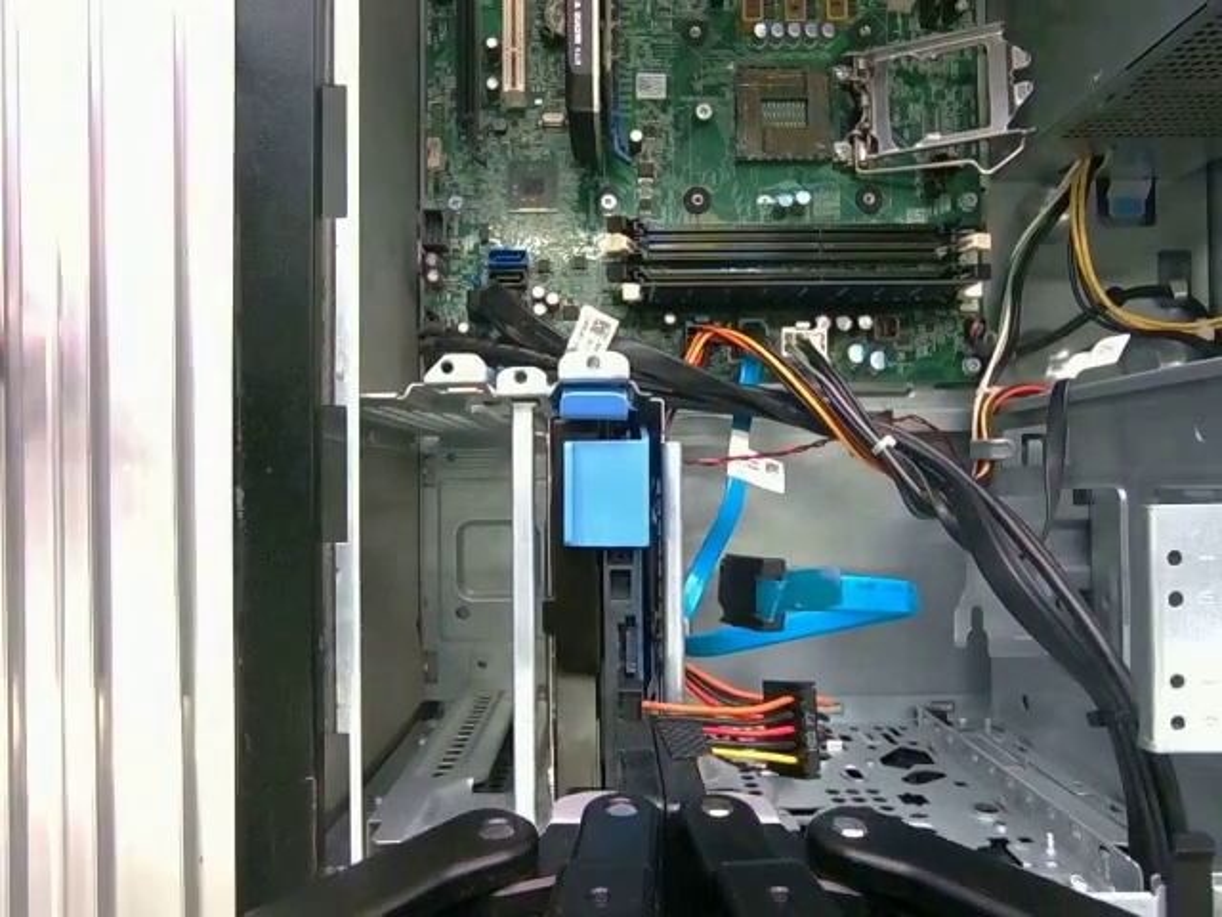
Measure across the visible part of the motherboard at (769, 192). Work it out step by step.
Actual span ≈ 24.4 cm
Opposite edges: (424, 192), (980, 192)
Apparent span = 980 - 424 = 556 px
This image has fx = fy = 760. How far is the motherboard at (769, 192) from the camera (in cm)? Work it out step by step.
Distance from the camera = focal length · actual span / apparent span = 760 · 24.4 / 556 = 33.4 cm
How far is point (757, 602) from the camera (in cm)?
21.9
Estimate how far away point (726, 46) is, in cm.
33.2
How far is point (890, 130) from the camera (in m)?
0.329
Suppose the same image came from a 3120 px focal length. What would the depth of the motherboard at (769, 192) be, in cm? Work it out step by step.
Distance from the camera = focal length · actual span / apparent span = 3120 · 24.4 / 556 = 136.9 cm
